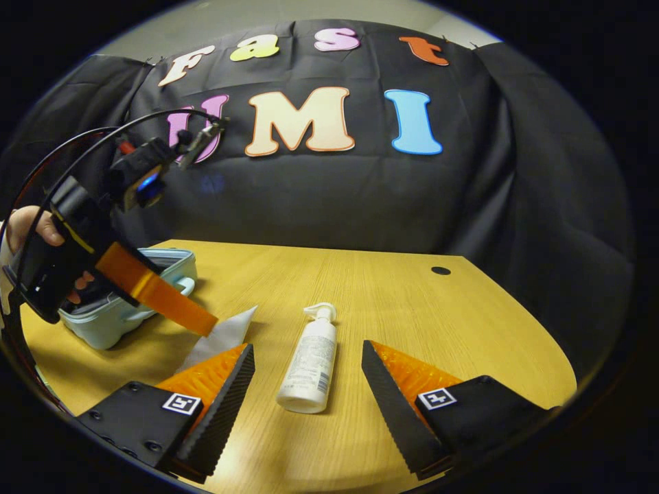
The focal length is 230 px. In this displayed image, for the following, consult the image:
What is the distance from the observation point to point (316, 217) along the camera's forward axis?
715 mm

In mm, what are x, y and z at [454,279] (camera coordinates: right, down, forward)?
(318, 89, 484)

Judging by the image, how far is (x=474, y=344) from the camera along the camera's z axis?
0.809 feet

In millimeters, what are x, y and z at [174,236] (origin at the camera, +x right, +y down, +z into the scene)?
(-682, -59, 795)

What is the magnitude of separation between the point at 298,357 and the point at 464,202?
75.3 centimetres

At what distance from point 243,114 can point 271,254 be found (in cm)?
60.4

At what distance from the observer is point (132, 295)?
0.13 m

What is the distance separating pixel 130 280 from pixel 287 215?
61.7 cm

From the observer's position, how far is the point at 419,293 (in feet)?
1.36

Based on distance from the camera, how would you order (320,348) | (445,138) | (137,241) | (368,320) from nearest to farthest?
1. (320,348)
2. (368,320)
3. (445,138)
4. (137,241)

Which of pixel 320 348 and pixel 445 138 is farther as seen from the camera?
pixel 445 138

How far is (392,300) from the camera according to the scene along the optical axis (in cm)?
39.4

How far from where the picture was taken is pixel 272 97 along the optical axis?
2.010ft

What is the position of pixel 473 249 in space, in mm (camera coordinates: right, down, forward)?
(545, 6, 700)

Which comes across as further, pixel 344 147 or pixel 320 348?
pixel 344 147

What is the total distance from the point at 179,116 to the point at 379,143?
0.85 m

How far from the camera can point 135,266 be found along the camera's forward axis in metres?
0.14

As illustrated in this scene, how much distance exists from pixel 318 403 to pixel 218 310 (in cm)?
26.5

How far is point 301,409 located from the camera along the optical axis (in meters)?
0.15

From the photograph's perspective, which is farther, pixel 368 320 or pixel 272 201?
pixel 272 201

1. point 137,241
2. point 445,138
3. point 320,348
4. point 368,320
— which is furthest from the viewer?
point 137,241

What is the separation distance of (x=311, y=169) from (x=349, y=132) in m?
0.20

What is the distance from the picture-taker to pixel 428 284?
1.513ft
